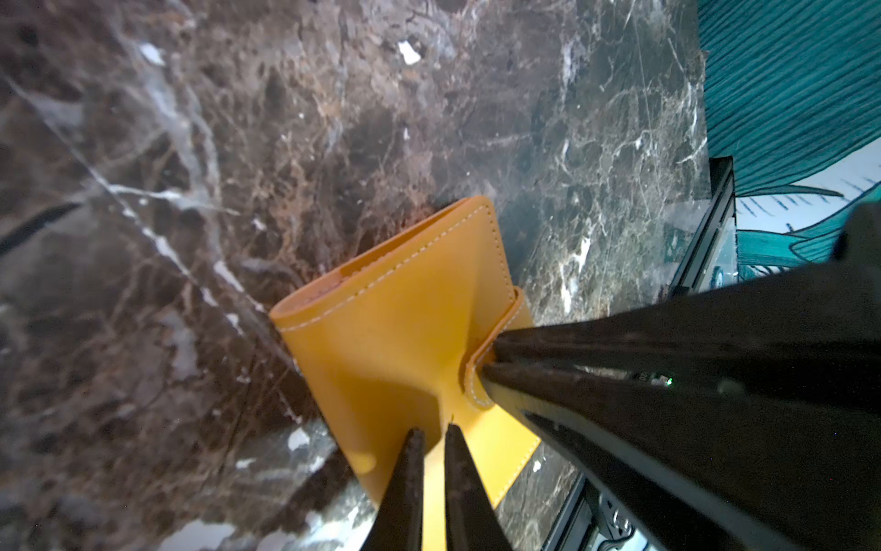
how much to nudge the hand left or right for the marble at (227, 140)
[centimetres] 4.7 centimetres left.
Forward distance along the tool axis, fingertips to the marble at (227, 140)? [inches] 0.7 inches.
